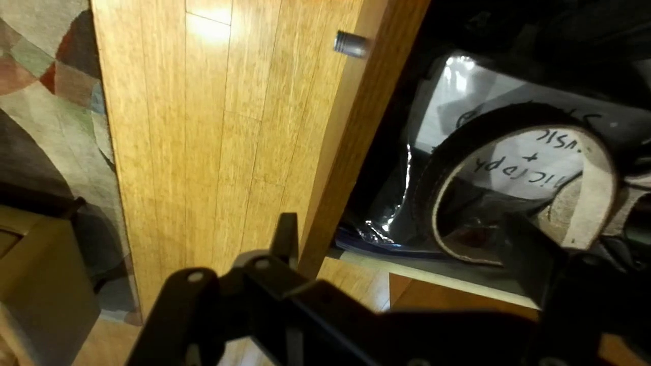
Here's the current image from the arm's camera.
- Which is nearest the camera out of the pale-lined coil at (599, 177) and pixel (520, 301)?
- The pale-lined coil at (599, 177) is in front.
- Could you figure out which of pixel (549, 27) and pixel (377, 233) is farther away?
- Pixel (377, 233) sits farther back.
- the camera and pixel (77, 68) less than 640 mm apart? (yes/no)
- no
